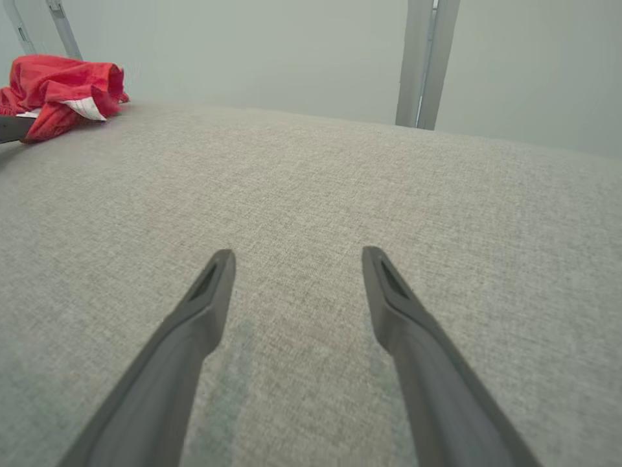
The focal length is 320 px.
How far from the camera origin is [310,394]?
100mm

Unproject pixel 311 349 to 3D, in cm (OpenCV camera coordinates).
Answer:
(0.0, 4.1, 11.1)

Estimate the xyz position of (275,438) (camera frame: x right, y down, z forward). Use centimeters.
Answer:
(-1.0, 5.9, 9.1)

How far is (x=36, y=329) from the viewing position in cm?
12.2

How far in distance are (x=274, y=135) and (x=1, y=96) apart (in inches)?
13.02

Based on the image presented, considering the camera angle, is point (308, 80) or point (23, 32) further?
point (23, 32)

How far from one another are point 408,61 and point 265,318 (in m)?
0.57

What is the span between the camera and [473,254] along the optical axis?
0.14 meters

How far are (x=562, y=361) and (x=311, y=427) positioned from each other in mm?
83

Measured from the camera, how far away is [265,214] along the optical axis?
0.563ft

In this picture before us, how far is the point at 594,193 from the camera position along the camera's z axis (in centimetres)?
18.5

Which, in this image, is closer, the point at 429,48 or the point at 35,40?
the point at 429,48

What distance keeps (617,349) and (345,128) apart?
0.22 meters

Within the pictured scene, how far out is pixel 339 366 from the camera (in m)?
0.11

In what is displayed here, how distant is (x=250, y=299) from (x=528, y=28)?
0.57 meters

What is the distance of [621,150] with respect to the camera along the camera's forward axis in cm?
49.1

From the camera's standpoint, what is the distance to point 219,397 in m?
0.10

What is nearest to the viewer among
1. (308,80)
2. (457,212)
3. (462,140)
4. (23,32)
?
(457,212)

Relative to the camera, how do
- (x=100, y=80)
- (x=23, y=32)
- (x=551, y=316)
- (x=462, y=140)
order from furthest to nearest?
(x=23, y=32)
(x=100, y=80)
(x=462, y=140)
(x=551, y=316)

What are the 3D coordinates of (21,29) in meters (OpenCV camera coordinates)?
(-0.788, -0.558, 0.777)

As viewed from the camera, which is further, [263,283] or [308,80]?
[308,80]

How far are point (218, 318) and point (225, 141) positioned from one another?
204 mm

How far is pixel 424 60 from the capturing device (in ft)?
1.78
